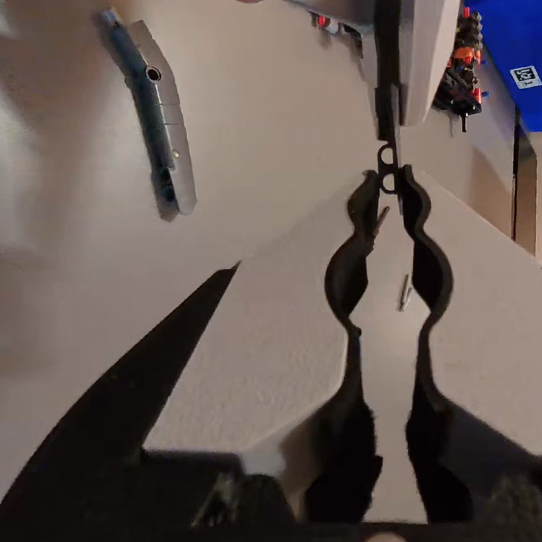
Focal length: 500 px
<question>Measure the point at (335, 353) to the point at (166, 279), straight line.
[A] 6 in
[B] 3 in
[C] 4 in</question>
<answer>A</answer>
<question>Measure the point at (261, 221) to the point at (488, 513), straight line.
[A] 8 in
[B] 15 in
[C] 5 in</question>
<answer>A</answer>
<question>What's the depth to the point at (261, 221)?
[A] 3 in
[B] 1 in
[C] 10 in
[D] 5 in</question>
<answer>C</answer>
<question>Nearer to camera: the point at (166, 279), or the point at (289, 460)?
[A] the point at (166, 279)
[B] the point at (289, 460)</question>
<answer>B</answer>
